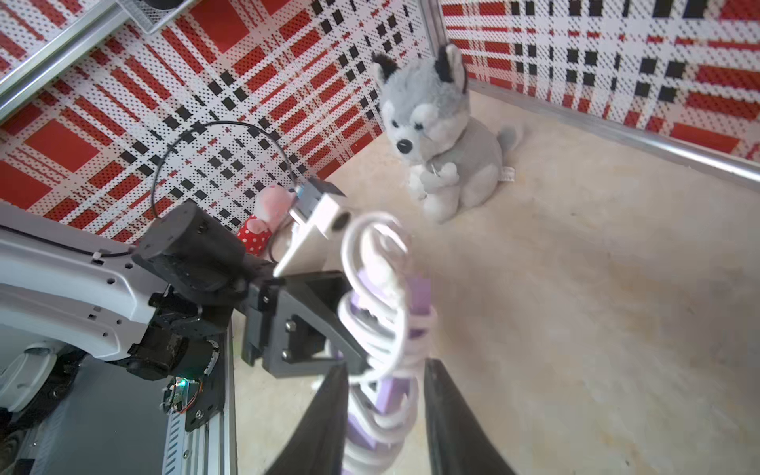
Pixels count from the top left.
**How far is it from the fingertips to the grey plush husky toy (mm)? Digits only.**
323

